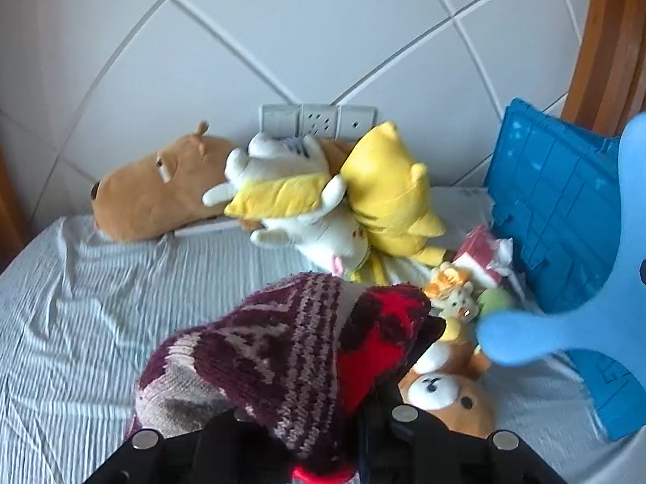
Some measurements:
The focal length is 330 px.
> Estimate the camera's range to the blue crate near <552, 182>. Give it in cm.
40.8cm
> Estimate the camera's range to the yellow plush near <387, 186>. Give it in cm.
40.7cm
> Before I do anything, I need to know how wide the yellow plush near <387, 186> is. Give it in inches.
4.2in
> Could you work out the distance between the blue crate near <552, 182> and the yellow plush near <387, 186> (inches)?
10.7in
